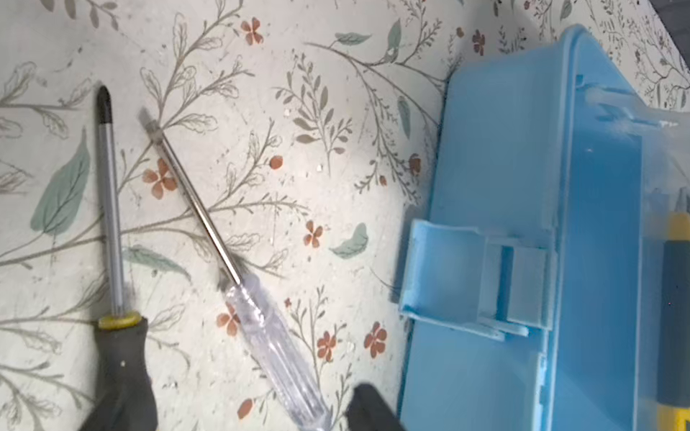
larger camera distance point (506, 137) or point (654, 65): point (654, 65)
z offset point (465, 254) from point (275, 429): 4.5 cm
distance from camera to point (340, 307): 25.1 cm
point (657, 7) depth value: 69.9 cm
